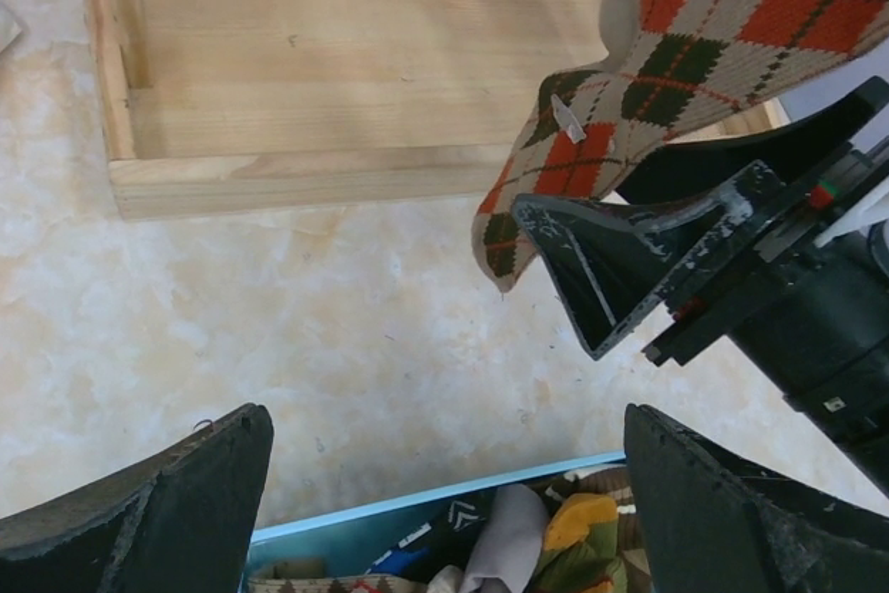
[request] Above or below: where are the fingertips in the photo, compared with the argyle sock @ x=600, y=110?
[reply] Below.
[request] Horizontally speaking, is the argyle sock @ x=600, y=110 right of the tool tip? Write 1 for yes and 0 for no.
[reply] 1
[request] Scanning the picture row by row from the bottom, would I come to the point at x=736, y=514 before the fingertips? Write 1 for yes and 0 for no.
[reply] 1.
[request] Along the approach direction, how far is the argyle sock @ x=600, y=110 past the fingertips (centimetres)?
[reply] Approximately 15.7 cm.
